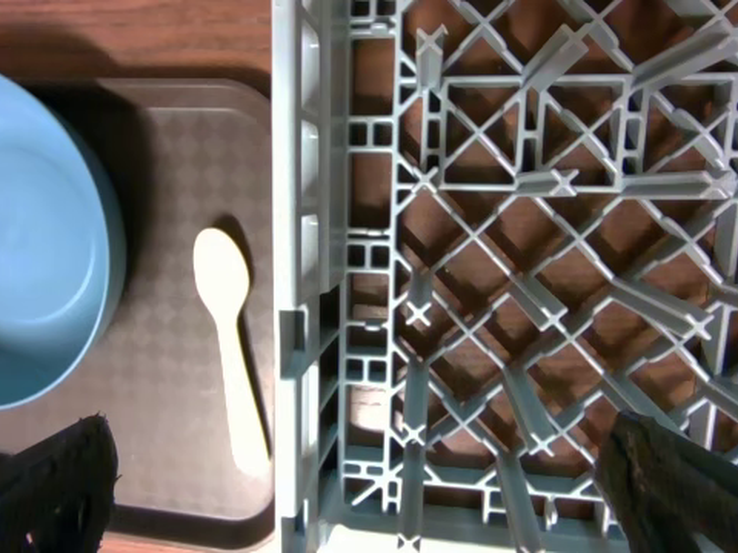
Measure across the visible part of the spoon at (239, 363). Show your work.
Physical size: about 16.1 cm
Edge pixels: (212, 227), (261, 473)
Apparent size = sqrt((261 - 212)^2 + (473 - 227)^2) = 251 px
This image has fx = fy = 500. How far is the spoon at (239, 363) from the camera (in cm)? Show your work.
Depth = focal length * physical size / apparent size = 500 * 16.1 / 251 = 32.1 cm
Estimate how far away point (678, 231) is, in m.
0.249
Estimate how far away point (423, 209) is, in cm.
28.3
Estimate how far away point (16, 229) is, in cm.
32.8
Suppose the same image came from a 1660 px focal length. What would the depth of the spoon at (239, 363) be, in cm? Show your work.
Depth = focal length * physical size / apparent size = 1660 * 16.1 / 251 = 106.5 cm
